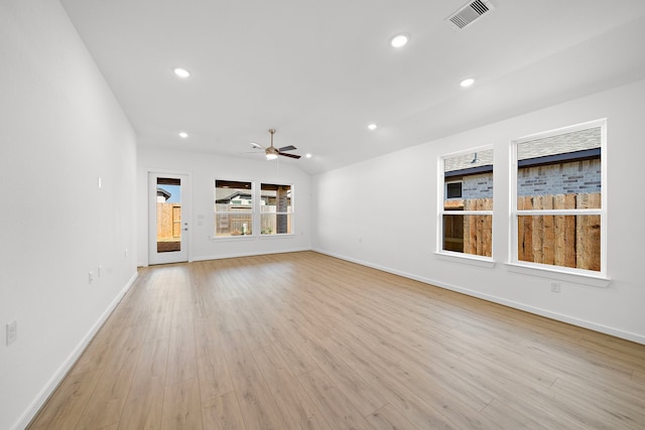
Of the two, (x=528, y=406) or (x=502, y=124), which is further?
(x=502, y=124)

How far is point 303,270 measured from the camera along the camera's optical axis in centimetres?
533

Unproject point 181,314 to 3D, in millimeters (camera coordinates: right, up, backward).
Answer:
(-1845, -1309, -2992)

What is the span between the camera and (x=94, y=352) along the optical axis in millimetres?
2166

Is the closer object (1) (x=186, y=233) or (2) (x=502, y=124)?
(2) (x=502, y=124)

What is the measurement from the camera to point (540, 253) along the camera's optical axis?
3.19 meters

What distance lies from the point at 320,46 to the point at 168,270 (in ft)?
18.3

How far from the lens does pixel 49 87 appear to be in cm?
170

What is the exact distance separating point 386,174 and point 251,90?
11.1 feet

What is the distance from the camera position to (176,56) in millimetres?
2447

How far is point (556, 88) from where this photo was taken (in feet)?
8.75

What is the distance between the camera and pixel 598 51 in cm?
218

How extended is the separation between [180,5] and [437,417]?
354 centimetres

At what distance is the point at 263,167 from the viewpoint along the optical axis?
7320mm

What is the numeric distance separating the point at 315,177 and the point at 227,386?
22.4 feet

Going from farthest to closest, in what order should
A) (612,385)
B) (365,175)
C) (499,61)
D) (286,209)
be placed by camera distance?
(286,209) → (365,175) → (499,61) → (612,385)

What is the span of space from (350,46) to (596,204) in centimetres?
341

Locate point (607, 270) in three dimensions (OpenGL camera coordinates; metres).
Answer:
(3.18, -0.62, -2.54)

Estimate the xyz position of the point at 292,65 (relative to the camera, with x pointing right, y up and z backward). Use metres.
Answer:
(-0.34, 1.69, -2.59)

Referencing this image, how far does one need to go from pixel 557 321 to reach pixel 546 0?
3362mm

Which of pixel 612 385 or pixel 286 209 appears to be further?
pixel 286 209

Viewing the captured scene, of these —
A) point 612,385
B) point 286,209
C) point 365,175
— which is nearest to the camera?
point 612,385

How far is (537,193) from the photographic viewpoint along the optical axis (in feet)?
10.5
